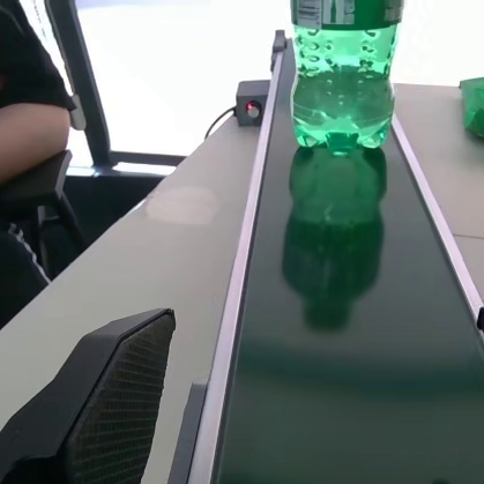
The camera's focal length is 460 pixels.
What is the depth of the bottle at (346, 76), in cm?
26.3
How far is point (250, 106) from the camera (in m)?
0.502
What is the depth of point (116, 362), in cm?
7.3
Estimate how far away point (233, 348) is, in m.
0.153
